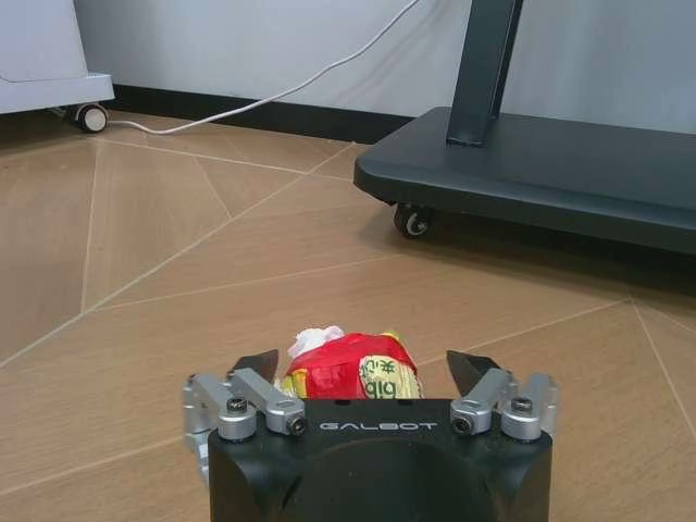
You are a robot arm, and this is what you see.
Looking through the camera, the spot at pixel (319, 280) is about 36.7 centimeters away.
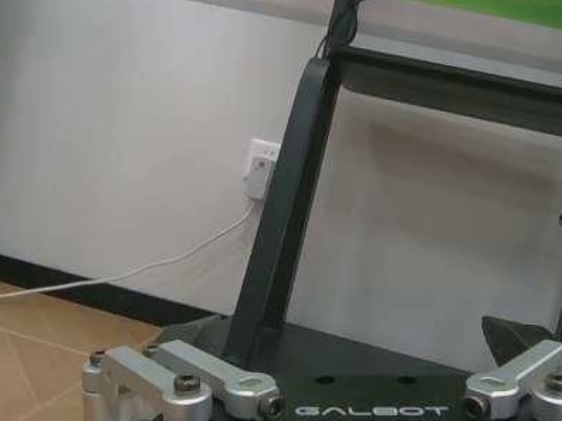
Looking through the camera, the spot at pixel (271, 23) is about 114.9 centimeters away.
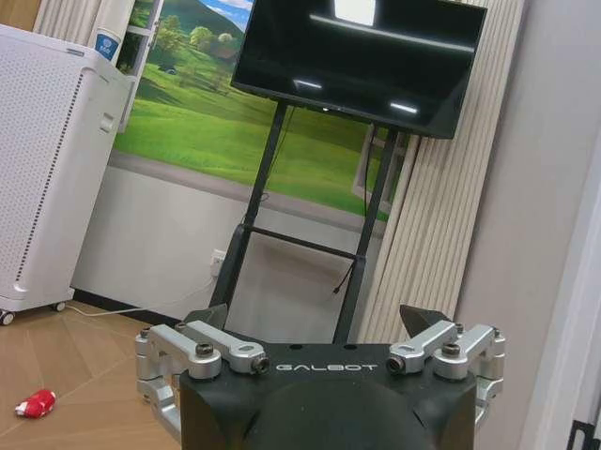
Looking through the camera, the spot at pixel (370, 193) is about 176.1 centimeters away.
